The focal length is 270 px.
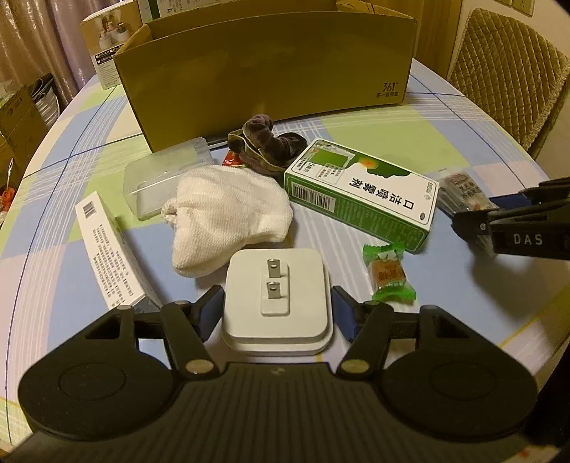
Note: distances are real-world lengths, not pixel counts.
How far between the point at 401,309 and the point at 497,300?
90 millimetres

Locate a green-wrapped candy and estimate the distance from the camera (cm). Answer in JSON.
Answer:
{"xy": [388, 274], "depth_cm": 15.9}

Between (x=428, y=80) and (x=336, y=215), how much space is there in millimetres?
389

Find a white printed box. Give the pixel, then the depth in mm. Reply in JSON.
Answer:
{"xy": [106, 249], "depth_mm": 153}

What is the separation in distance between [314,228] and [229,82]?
6.55 inches

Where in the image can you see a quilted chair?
(505,71)

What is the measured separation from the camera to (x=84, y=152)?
303mm

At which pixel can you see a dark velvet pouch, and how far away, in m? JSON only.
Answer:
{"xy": [267, 142], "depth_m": 0.200}

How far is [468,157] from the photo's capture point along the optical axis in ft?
0.813

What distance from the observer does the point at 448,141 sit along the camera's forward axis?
26.6 cm

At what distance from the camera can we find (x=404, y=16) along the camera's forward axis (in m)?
0.224

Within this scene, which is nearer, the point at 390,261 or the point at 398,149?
the point at 390,261

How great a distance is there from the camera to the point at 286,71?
24.1cm

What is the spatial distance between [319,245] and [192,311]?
114 millimetres

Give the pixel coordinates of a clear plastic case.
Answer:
(164, 175)

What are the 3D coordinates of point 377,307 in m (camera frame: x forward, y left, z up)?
(0.096, -0.039, -0.032)

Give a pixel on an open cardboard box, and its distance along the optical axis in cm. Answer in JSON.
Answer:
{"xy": [267, 71], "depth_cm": 23.5}

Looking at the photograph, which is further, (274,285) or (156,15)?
(156,15)

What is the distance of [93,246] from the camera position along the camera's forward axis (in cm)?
15.5

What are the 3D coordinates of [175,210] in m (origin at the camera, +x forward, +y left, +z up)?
(0.174, 0.071, 0.011)

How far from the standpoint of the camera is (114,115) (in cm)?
35.7

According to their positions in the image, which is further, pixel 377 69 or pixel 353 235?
pixel 377 69

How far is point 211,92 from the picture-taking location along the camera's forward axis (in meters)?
0.237
